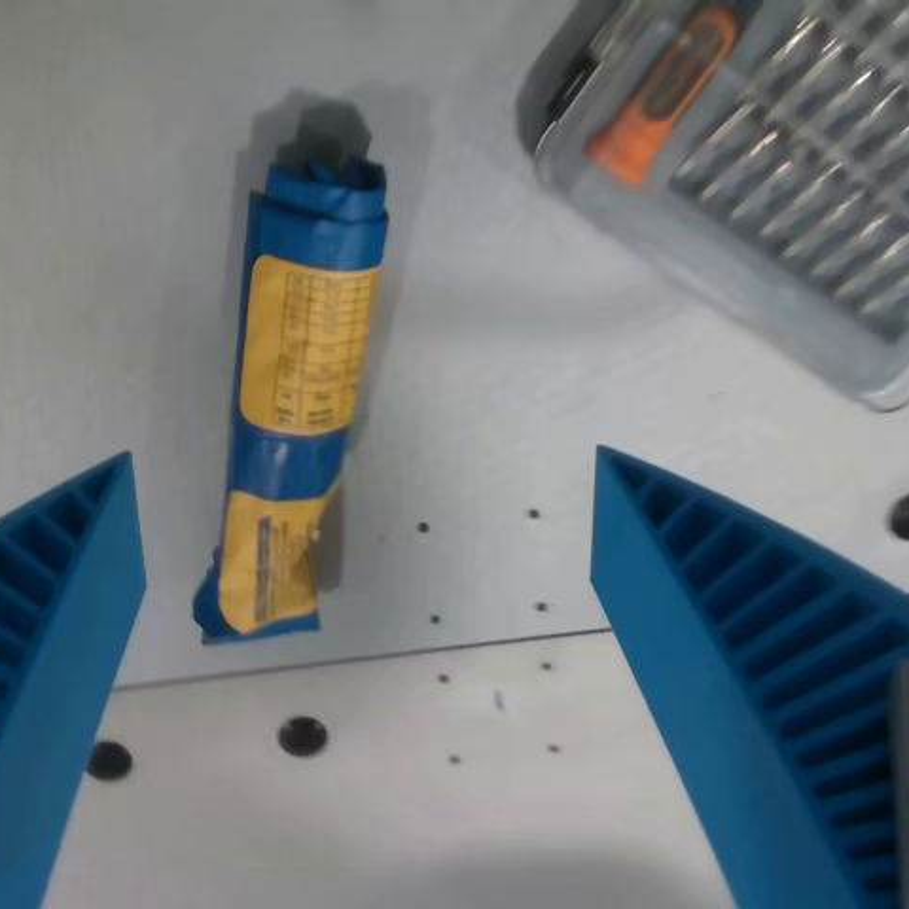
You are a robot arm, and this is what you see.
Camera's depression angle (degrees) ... 64
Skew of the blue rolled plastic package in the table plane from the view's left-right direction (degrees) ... 79
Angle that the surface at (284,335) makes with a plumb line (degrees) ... 75
